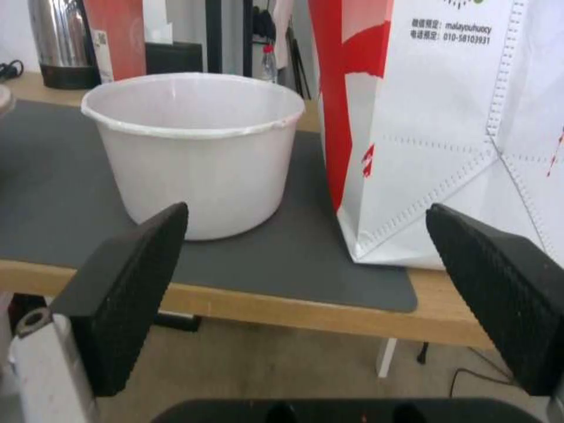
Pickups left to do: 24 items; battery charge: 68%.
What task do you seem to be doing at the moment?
I seem to be reaching toward the items on the table with an open gripper, perhaps to pick one up.
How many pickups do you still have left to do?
I still have 24 items left to pick up.
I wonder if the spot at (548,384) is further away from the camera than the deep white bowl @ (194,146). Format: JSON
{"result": false}
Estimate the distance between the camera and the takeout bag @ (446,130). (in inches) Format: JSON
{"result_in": 10.7}
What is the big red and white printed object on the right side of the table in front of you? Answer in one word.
Bag
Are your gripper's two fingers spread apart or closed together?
My gripper's two fingers are spread wide apart.
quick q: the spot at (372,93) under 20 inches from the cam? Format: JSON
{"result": true}
